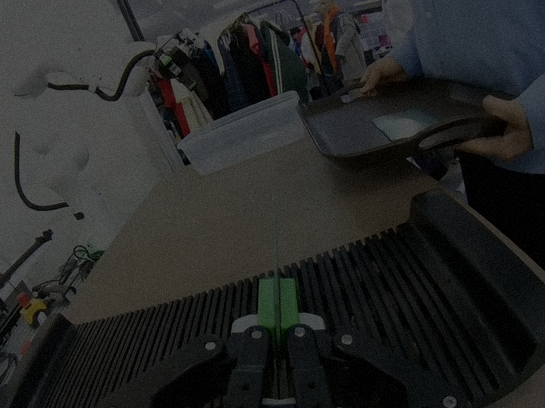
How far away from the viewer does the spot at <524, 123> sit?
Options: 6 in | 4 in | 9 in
9 in
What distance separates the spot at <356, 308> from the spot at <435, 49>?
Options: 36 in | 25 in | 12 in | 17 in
17 in
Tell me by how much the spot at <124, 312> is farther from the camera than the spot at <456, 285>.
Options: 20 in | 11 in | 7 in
7 in
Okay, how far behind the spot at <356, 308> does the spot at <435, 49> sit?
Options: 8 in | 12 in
8 in
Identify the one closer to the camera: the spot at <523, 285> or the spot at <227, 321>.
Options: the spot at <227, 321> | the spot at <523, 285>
the spot at <523, 285>
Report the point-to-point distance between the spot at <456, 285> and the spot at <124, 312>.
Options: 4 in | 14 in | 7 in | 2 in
14 in
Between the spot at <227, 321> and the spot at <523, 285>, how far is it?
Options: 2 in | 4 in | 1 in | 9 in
9 in
